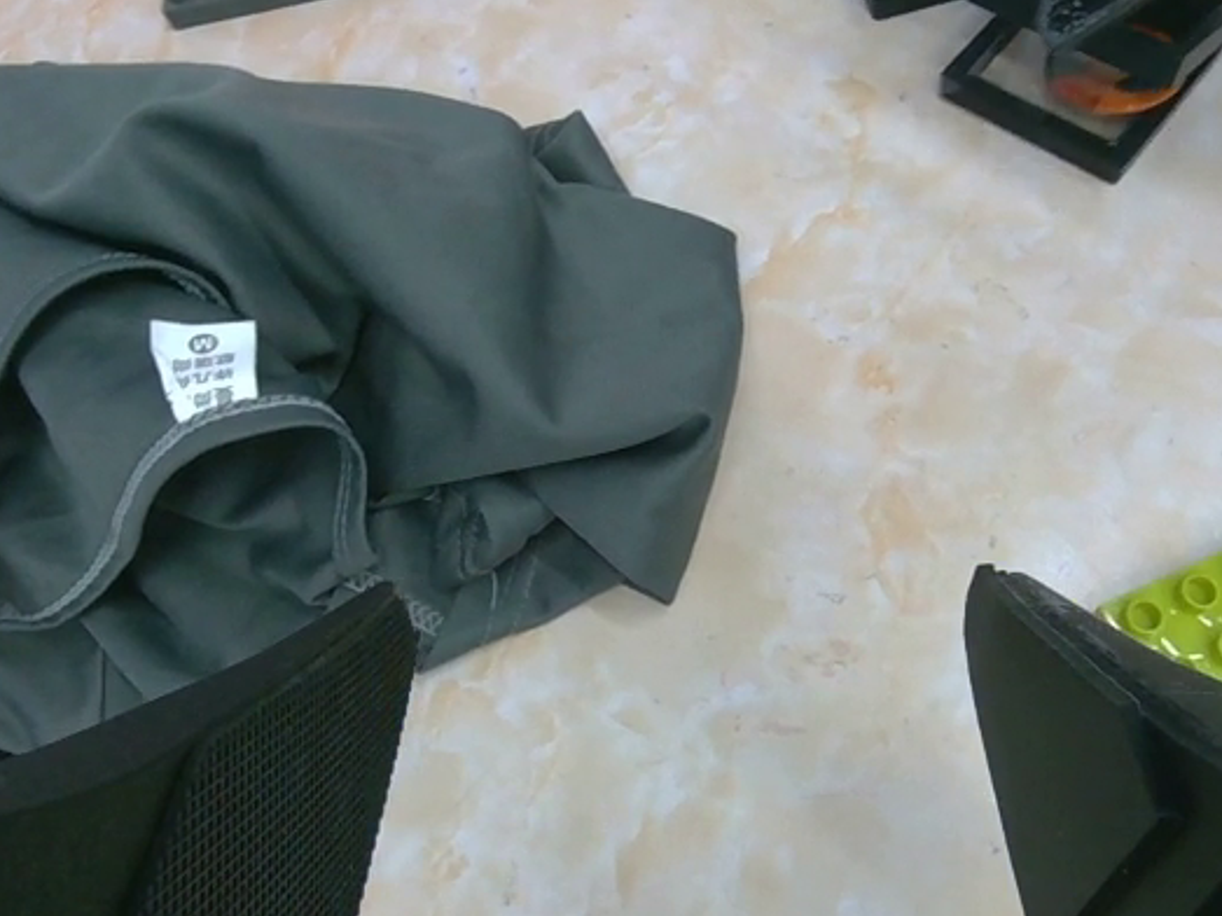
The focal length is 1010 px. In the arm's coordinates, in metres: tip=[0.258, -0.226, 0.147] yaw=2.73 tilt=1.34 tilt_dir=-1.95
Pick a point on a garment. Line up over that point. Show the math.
Garment: at (468, 449)
Where the gripper would land: (772, 766)
Error right in the picture ≈ -0.074 m
Error up in the picture ≈ 0.074 m
Picture right, in the arm's axes = (cos(yaw), sin(yaw)) = (cos(2.73), sin(2.73)) = (-0.916, 0.400)
Picture up, in the arm's axes = (-sin(yaw), cos(yaw)) = (-0.400, -0.916)
Move = error right · picture right + error up · picture up = -0.074 · (-0.916, 0.400) + 0.074 · (-0.400, -0.916) = (0.038, -0.097) m
Goal = tip + move = (0.258, -0.226) + (0.038, -0.097) = (0.296, -0.323) m
Length of the move = √(0.038² + (-0.097)²) = 0.104 m
Already lined up (within 0.02 m)? 0.104 ≥ 0.02, so no
